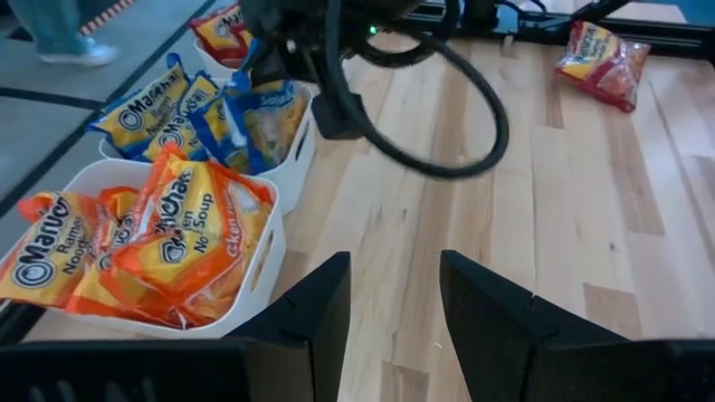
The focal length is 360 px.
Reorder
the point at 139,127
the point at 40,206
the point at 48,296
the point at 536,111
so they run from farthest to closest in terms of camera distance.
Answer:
the point at 536,111 → the point at 139,127 → the point at 40,206 → the point at 48,296

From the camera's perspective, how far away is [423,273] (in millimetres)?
359

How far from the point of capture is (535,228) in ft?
1.275

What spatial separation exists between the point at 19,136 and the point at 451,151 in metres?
2.119

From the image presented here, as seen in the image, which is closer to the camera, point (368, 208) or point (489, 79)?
point (368, 208)

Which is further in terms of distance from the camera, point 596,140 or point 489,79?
point 489,79

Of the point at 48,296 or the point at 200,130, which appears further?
the point at 200,130

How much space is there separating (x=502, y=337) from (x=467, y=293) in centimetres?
1.6

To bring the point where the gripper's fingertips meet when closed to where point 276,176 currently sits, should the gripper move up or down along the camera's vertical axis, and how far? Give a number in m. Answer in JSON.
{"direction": "up", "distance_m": 0.045}

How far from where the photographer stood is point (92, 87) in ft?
6.269

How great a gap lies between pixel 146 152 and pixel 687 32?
0.808m

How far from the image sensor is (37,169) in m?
1.551

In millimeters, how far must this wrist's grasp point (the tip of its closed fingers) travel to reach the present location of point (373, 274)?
255

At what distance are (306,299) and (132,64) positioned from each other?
2.512 meters

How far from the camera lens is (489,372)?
0.074 metres

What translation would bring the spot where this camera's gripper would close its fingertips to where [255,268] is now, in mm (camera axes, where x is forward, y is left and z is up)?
(180, 95, -33)

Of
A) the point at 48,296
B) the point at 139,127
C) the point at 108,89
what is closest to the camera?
the point at 48,296

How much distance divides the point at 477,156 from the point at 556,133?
121 mm

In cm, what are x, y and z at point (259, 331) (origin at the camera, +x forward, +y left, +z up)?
(6.0, 1.7, -2.1)

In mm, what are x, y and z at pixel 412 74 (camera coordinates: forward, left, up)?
(573, -82, 206)

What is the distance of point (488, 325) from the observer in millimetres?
73

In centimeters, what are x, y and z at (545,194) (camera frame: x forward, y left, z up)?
(41.7, -21.3, 1.1)

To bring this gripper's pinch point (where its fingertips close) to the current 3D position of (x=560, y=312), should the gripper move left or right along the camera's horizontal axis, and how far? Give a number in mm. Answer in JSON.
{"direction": "right", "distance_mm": 28}

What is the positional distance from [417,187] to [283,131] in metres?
0.170

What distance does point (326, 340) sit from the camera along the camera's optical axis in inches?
2.75

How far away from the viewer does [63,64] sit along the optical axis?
205.8cm

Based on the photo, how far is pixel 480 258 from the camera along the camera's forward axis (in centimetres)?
36.8
